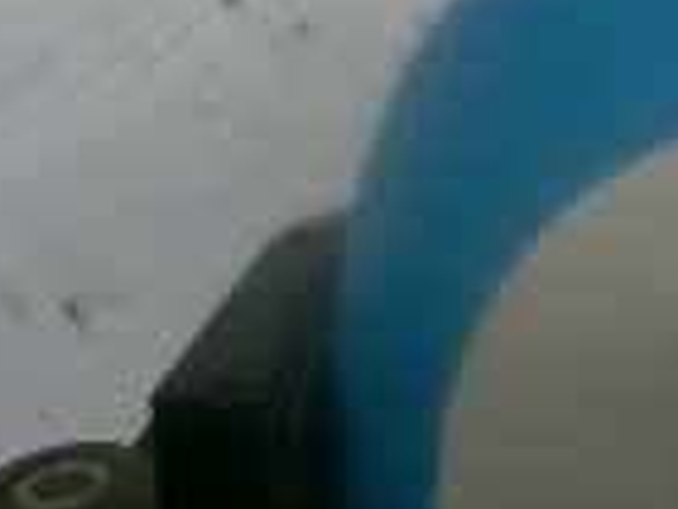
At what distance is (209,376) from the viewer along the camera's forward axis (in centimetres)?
7.7

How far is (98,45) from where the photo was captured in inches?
9.35

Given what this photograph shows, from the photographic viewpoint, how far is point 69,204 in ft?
0.789

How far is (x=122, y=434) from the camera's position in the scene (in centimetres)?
24.1

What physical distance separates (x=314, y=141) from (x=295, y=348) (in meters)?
0.154

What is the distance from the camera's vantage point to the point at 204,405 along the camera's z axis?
0.074m

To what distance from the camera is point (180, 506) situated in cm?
7.6

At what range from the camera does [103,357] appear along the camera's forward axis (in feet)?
0.791

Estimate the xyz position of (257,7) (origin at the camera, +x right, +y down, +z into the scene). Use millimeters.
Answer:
(-17, -54, 231)

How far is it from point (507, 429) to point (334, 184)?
196mm

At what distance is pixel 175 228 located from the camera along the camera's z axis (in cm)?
23.7

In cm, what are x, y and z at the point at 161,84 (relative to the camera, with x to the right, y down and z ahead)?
(-3.7, -3.7, 23.6)

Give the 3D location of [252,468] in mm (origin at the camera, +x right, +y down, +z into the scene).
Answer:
(-5, 14, 74)

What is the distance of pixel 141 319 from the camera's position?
0.239 m
